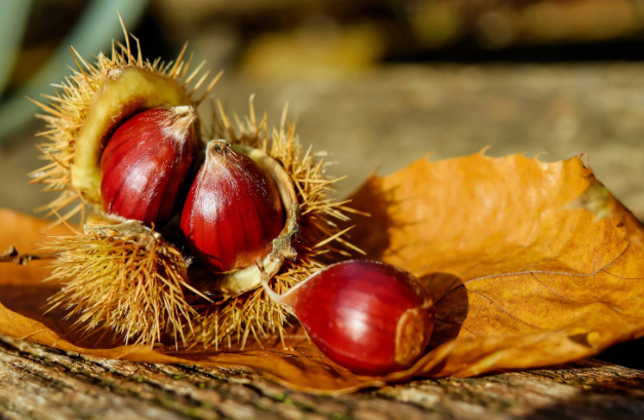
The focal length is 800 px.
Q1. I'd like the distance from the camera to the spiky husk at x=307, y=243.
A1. Depth: 18.6 centimeters.

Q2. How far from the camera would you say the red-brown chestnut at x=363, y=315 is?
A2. The depth is 15.2 centimeters.

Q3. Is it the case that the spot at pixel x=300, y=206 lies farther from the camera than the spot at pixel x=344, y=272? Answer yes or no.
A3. yes

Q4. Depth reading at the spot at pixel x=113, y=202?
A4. The spot at pixel x=113, y=202 sits about 17.0 centimeters away.

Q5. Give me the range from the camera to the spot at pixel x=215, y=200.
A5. The camera is 16.8 centimeters from the spot at pixel x=215, y=200.

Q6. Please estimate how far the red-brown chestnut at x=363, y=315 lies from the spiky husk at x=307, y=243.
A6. Best guess: 3.8 centimeters.

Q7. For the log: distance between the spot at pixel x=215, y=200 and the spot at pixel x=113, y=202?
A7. Close to 2.2 centimeters.

